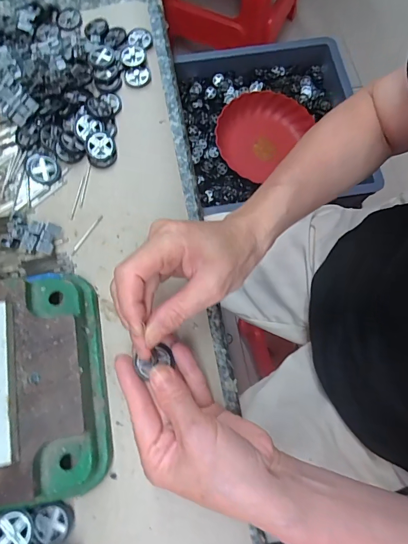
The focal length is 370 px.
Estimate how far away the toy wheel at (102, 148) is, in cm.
35.3
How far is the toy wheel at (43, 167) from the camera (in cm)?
34.3
